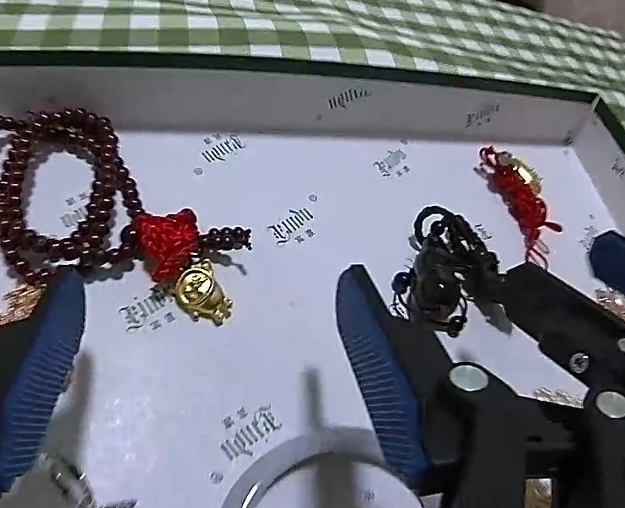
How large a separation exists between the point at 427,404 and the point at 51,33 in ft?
0.765

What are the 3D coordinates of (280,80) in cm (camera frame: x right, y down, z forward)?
(-1.1, -6.6, 19.2)

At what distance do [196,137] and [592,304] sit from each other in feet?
0.504

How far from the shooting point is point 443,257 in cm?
18.7

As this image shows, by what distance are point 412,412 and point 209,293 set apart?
3.63 inches

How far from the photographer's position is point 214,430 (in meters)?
0.141

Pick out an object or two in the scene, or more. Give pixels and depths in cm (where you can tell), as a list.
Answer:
- red knot charm [166,240]: 15.4 cm
- dark red bead necklace [44,193]
- white tray [255,96]: 19.4 cm

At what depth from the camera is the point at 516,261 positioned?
0.210 meters

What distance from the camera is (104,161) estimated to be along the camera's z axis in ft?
0.553

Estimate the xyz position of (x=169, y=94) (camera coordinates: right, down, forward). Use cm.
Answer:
(-5.3, -5.9, 18.2)

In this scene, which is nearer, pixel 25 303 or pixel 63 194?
pixel 25 303

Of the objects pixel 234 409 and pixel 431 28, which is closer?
pixel 234 409

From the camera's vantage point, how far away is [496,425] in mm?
75

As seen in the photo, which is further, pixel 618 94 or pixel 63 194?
pixel 618 94

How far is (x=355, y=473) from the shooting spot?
145mm

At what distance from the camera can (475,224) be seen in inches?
8.43

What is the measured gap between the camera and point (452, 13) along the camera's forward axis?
37.7 centimetres

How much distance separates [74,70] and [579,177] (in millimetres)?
251
